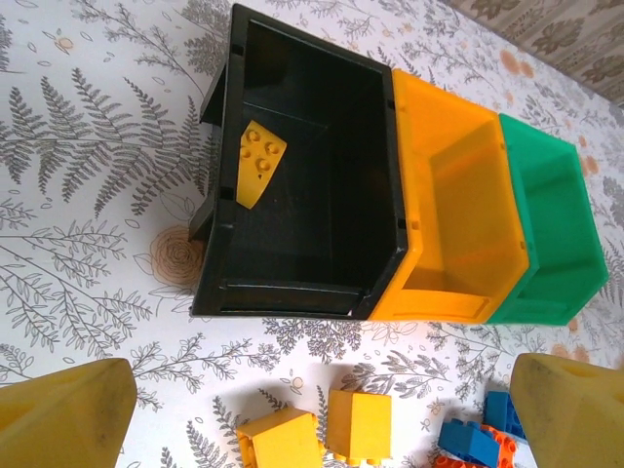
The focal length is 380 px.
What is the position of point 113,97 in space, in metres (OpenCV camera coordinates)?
(-0.136, -0.093, 0.254)

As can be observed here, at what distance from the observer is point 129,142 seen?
251 mm

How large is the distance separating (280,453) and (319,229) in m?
0.157

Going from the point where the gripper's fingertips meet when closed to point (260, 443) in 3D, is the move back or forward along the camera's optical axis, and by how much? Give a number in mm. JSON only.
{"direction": "forward", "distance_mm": 116}

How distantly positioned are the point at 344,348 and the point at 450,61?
0.376 metres

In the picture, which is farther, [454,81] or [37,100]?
[454,81]

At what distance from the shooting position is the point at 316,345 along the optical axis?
0.275m

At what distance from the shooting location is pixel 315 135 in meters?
0.325

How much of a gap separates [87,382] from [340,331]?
22.5 centimetres

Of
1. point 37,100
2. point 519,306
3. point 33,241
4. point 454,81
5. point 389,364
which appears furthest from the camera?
point 454,81

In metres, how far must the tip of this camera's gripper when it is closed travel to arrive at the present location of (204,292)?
0.127

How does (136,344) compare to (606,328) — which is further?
(606,328)

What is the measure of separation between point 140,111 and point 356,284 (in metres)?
0.191

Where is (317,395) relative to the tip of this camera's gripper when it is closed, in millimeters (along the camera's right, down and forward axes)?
(0, 78, 172)

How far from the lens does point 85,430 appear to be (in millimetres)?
76

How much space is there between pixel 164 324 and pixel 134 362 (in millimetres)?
26

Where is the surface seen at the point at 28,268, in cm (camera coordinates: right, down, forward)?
(-15.7, 1.9, 20.6)

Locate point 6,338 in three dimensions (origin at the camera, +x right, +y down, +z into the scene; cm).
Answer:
(-15.9, 5.4, 19.4)

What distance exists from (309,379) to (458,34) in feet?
1.531

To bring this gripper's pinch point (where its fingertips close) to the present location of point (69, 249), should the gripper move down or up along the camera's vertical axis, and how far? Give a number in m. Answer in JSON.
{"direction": "up", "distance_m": 0.026}

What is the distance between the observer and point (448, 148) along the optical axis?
362 mm

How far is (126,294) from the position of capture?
225 mm

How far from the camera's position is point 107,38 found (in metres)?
0.263

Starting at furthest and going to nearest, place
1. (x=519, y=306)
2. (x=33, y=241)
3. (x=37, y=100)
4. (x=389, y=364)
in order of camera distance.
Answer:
(x=519, y=306) → (x=389, y=364) → (x=37, y=100) → (x=33, y=241)

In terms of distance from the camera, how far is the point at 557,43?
0.602 metres

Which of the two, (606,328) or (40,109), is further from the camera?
(606,328)

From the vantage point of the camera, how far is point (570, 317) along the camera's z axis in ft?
1.209
